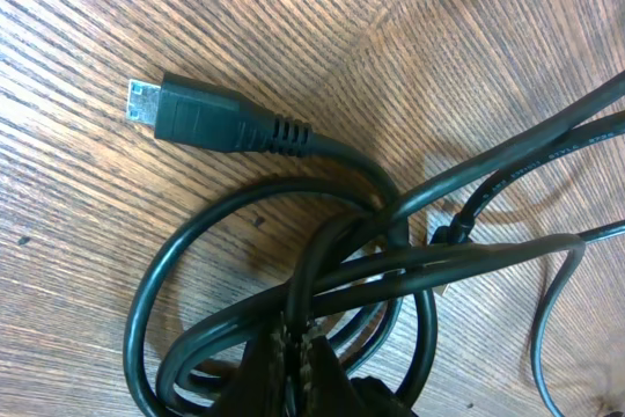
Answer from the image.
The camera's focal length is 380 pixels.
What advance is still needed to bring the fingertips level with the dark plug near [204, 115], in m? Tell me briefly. 0.021 m in the pointing direction.
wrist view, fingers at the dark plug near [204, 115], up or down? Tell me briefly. Should be up.
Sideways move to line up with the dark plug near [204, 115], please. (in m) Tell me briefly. 0.021 m to the left, more or less.
